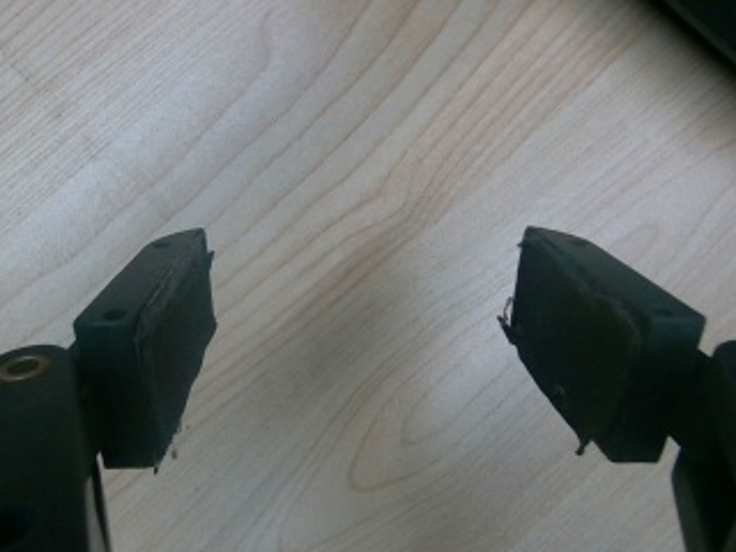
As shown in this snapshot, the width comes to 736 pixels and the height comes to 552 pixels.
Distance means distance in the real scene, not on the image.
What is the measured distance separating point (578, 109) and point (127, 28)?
148mm

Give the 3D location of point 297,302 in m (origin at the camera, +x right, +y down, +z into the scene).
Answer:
(-0.022, 0.008, 0.156)

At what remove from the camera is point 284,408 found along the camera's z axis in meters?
0.155

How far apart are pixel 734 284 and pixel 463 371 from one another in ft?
0.302

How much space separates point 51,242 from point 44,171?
2.3 centimetres

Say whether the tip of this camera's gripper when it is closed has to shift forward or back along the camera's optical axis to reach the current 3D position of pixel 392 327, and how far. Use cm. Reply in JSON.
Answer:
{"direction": "forward", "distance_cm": 5.0}

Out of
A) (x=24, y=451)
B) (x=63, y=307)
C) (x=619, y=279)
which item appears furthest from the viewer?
(x=63, y=307)

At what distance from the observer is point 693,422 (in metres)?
0.074

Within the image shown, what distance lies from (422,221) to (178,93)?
0.289 ft

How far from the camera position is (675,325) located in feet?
0.239

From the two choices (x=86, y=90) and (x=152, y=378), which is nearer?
(x=152, y=378)

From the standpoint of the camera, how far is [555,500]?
0.160 metres

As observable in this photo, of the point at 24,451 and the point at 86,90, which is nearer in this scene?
the point at 24,451

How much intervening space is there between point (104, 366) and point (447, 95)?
13.2 centimetres

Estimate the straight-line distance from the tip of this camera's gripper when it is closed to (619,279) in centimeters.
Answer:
5.0

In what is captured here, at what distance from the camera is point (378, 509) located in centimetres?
15.5

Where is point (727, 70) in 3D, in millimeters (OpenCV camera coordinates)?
(116, -67, 170)

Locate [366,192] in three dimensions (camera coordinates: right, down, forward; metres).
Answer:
(-0.001, -0.027, 0.159)

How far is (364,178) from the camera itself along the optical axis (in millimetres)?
159

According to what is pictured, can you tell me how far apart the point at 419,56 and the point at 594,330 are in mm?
113

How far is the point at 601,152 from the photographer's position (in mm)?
166

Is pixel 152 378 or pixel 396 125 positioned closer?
pixel 152 378

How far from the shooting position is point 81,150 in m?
0.152

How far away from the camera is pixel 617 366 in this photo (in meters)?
0.078

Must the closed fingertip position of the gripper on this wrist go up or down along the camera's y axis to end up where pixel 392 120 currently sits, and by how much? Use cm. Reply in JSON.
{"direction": "up", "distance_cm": 4.5}

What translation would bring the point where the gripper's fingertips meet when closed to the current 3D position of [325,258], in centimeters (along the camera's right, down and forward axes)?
(-1.0, -0.1, 4.9)

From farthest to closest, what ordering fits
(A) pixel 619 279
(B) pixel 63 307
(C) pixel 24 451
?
1. (B) pixel 63 307
2. (A) pixel 619 279
3. (C) pixel 24 451
